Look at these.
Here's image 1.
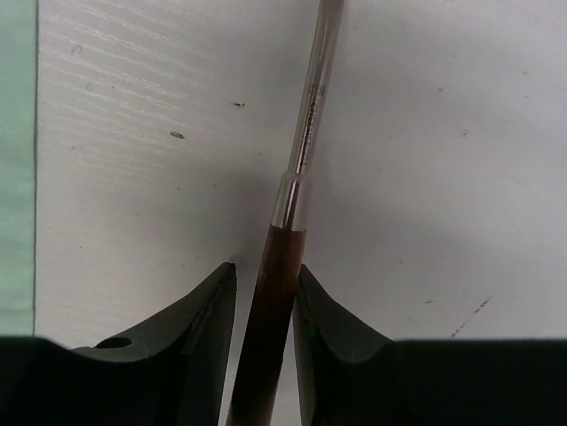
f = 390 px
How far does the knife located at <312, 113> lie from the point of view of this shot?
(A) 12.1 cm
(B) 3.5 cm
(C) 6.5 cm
A
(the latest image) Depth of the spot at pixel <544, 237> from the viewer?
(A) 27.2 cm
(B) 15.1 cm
B
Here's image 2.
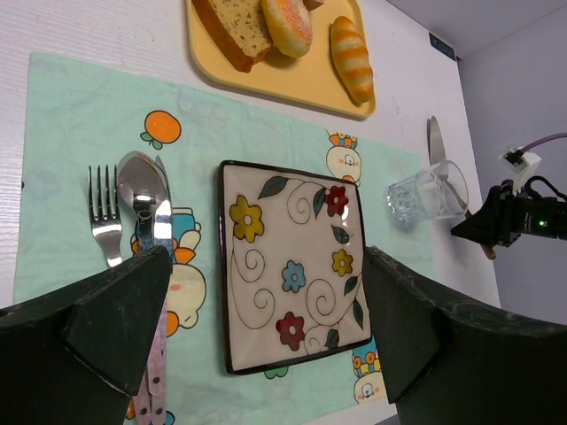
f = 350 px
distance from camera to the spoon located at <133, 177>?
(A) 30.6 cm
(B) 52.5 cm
A
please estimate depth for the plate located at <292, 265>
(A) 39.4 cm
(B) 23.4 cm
A
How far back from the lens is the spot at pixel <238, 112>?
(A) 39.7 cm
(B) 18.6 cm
A
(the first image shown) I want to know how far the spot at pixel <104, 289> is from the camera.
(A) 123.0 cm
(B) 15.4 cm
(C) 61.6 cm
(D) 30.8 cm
B
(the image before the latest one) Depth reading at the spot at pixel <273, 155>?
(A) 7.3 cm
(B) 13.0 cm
B
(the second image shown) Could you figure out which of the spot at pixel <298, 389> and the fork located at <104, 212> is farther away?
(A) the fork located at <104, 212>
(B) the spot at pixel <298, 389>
B
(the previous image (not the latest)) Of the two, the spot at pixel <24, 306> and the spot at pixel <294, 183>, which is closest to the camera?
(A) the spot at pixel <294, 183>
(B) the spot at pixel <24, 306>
A
